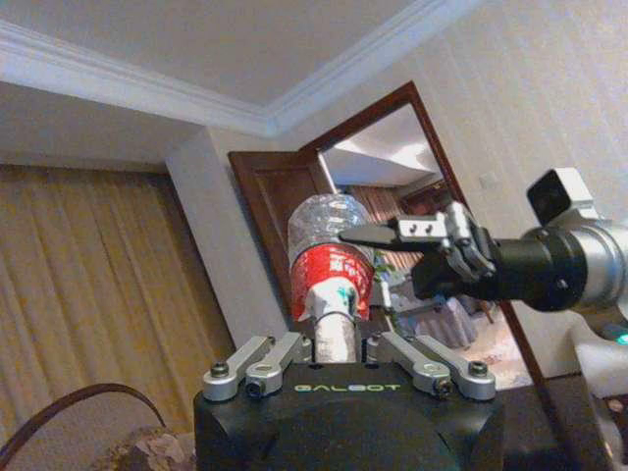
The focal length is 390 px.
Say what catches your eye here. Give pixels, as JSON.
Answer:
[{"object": "clear plastic bottle", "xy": [331, 257]}, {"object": "open wooden doorway", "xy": [392, 196]}]

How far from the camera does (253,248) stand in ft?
7.279

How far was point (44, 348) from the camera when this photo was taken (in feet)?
6.069

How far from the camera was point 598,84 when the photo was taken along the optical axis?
1875 millimetres

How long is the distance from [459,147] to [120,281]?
2.149 metres

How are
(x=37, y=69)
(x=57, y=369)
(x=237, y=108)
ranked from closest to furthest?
(x=37, y=69) → (x=57, y=369) → (x=237, y=108)

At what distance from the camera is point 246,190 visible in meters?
2.175

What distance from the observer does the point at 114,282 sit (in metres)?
2.269

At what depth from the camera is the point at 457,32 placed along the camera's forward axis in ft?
7.071

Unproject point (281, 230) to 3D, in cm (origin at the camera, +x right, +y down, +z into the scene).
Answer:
(-20.2, -5.8, 226.4)

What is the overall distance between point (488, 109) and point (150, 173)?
227.4 centimetres

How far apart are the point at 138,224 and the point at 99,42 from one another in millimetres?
1173

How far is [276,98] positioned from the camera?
2.756 m

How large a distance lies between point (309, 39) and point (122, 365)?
83.21 inches

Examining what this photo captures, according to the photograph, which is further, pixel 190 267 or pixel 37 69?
pixel 190 267

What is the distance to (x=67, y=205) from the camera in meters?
2.229

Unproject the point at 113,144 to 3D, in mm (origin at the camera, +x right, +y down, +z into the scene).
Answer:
(-1136, -535, 2151)

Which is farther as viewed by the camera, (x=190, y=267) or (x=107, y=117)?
(x=190, y=267)
